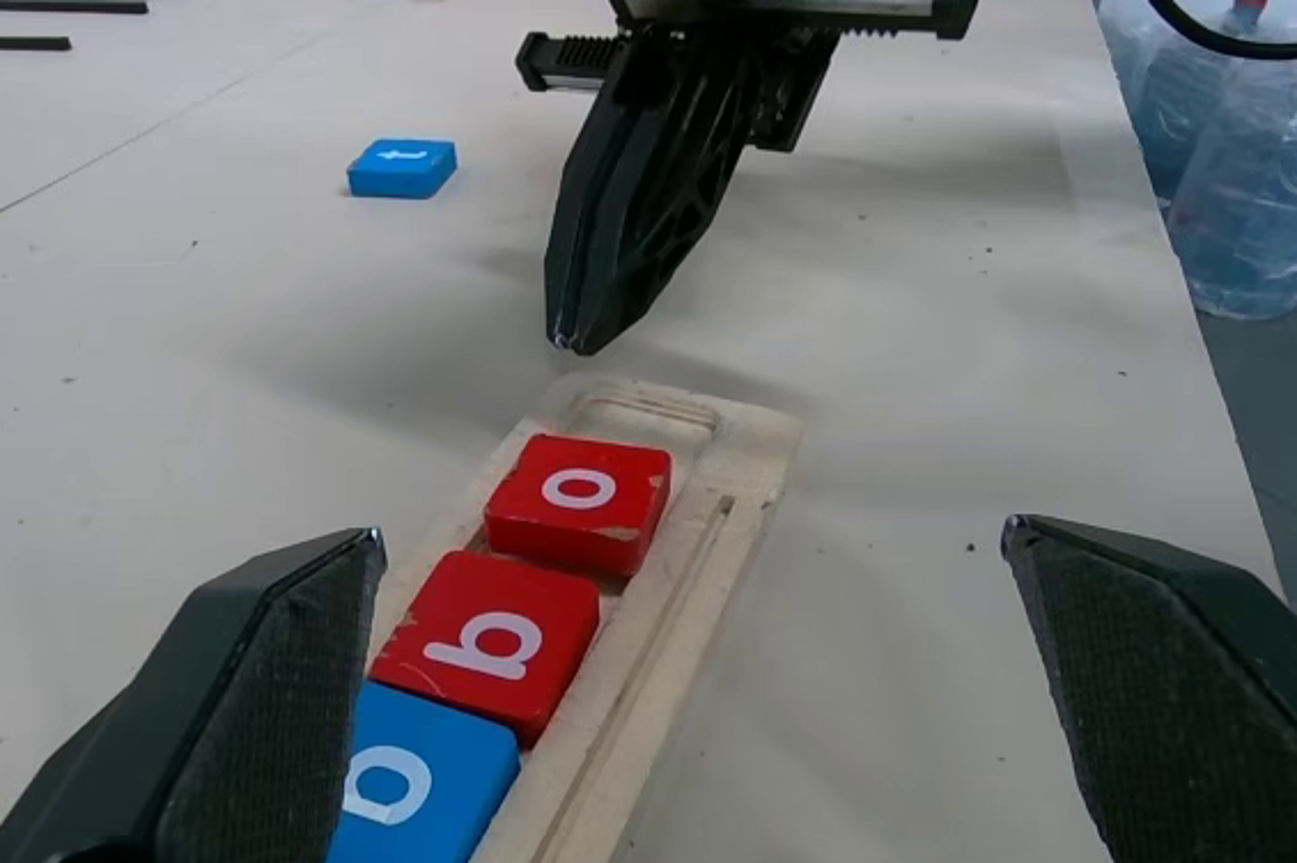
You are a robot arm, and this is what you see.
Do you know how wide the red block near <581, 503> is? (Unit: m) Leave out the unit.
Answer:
0.032
